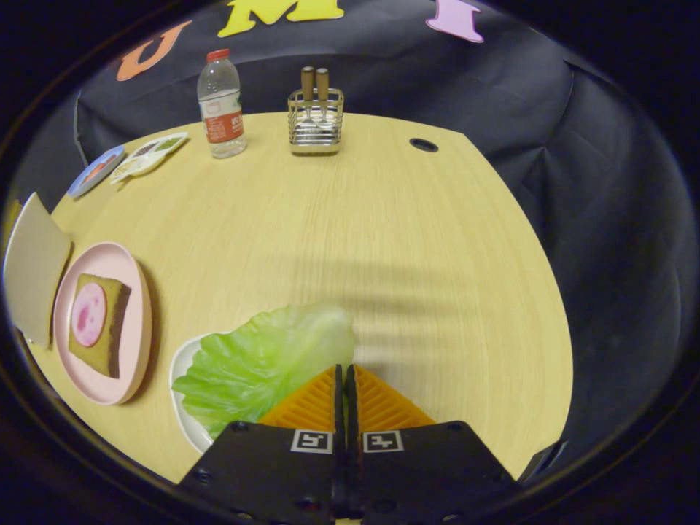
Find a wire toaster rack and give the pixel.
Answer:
(316,127)

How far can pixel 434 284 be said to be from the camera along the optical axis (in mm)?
202

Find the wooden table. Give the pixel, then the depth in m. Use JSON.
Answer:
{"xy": [391, 240], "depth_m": 0.228}

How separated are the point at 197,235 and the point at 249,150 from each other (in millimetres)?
212

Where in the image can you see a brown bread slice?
(112, 332)

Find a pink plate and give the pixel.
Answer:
[132, 292]

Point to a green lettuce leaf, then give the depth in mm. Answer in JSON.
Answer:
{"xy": [267, 361], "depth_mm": 145}

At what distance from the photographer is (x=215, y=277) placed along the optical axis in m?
0.186

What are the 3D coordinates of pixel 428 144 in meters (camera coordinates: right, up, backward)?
(0.150, 0.264, -0.381)

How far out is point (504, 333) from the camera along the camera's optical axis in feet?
0.572

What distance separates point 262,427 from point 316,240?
18.5 centimetres

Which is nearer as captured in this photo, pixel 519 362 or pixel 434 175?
pixel 519 362

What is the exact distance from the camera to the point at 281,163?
300 mm

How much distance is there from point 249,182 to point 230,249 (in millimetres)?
124

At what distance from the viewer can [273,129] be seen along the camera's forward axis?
380 millimetres

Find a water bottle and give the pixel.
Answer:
(221, 102)

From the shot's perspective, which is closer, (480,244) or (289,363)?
(289,363)

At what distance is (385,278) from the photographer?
202 mm

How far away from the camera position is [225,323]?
0.533 feet

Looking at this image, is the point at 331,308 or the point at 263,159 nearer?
the point at 331,308

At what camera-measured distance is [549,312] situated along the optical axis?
190mm

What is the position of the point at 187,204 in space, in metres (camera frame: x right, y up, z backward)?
(-0.210, 0.087, -0.240)

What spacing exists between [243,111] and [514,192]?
95.6 cm
